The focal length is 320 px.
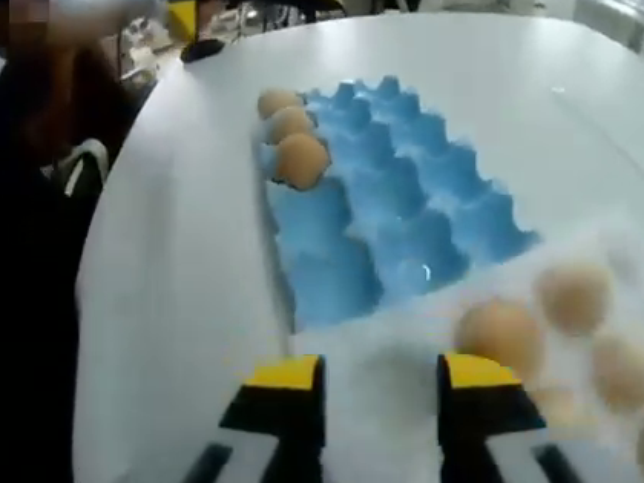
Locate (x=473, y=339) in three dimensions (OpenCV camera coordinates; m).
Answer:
(0.063, 0.044, 0.124)

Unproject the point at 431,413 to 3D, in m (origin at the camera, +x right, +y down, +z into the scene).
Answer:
(0.042, 0.073, 0.115)

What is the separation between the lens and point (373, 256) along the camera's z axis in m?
0.17

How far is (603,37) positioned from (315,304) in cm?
105.9

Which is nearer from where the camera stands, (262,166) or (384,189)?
(384,189)

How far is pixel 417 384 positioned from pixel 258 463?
0.08 m

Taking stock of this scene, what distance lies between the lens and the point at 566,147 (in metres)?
0.24

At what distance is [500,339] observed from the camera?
11.6 cm

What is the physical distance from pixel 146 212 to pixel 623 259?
1.223 ft

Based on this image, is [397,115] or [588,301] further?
[397,115]

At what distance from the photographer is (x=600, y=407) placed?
90mm

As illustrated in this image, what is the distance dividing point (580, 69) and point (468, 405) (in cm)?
59.2

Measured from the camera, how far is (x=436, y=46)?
1.411 feet

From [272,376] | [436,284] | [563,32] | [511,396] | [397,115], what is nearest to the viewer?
[511,396]

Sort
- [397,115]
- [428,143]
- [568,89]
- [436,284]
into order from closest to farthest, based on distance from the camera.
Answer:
[436,284] → [428,143] → [397,115] → [568,89]

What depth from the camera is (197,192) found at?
0.27 meters

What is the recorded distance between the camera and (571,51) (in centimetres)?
41.5

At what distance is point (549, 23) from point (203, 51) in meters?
0.88

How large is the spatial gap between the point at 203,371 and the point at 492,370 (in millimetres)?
155

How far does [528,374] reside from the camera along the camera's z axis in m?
0.11

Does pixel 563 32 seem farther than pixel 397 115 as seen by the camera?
Yes

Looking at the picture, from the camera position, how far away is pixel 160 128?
0.37m

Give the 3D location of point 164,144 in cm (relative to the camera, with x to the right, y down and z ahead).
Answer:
(-19.2, -10.7, 34.0)
